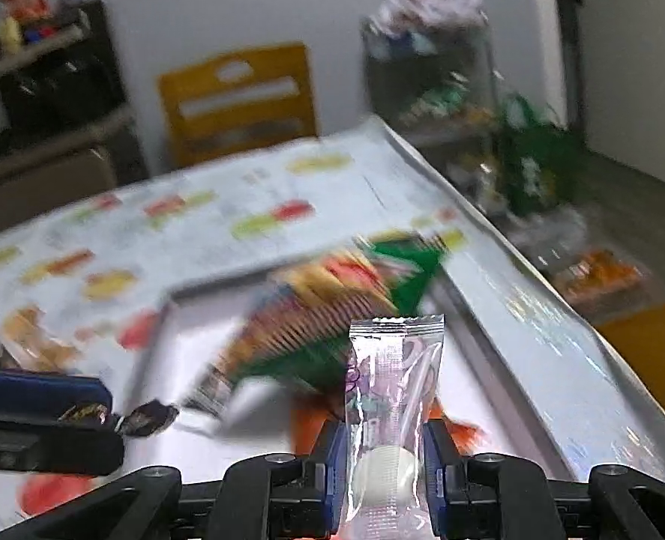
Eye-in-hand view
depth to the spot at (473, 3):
4 feet
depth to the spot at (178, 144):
5 feet
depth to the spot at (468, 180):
5 feet
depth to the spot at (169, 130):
5 feet
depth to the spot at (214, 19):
5 feet
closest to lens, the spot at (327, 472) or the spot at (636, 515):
The spot at (636, 515)
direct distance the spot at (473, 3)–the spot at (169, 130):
3 feet
